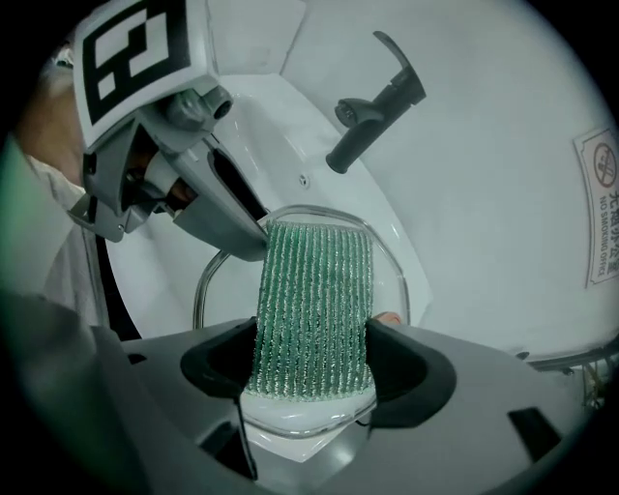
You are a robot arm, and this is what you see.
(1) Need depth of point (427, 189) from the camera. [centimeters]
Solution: 21.6
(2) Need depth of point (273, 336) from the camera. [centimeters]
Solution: 7.2
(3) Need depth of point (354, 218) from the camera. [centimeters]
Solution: 21.4
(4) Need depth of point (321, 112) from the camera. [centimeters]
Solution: 26.4
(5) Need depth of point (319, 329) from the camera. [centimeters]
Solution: 7.5
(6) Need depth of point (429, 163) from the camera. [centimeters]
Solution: 19.2
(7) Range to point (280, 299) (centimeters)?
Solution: 8.2
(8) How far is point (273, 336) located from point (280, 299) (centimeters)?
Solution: 2.2
